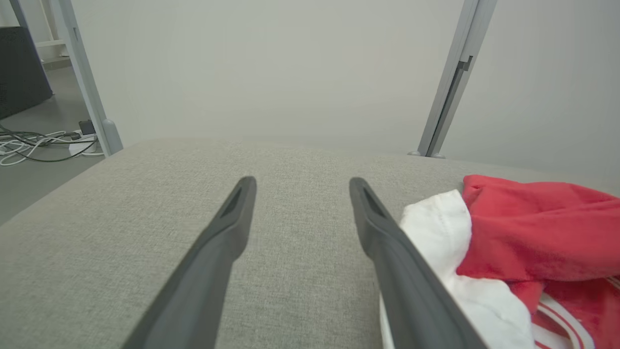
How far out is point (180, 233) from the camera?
22.8 cm

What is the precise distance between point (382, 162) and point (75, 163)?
1265 mm

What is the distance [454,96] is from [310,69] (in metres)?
0.370

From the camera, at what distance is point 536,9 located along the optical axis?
1.593ft

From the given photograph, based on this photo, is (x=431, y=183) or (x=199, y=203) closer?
(x=199, y=203)

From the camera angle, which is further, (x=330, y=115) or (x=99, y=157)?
(x=99, y=157)

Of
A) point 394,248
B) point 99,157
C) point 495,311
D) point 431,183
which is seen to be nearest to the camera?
point 394,248

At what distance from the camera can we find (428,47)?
55.1 centimetres

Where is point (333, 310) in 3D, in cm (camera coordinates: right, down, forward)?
(1.7, 9.8, 17.5)

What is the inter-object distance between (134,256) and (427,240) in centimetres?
23.4

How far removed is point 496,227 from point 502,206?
0.056 metres

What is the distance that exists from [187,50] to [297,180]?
542mm

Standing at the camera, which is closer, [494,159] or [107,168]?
[107,168]

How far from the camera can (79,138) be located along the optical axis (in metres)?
1.101

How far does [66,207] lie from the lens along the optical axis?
10.10 inches

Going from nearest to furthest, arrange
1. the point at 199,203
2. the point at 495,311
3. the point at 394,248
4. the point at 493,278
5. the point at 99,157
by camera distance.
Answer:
1. the point at 394,248
2. the point at 495,311
3. the point at 493,278
4. the point at 199,203
5. the point at 99,157

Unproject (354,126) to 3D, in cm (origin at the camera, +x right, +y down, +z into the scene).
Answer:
(12.2, -13.3, 67.2)

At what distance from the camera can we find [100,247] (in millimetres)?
211

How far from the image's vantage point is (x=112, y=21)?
59.0cm

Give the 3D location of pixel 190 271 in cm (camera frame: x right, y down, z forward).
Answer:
(-3.2, 2.6, 6.4)

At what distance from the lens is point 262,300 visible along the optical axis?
178 millimetres

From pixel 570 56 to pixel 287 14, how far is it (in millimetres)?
663

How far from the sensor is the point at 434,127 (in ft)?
2.146
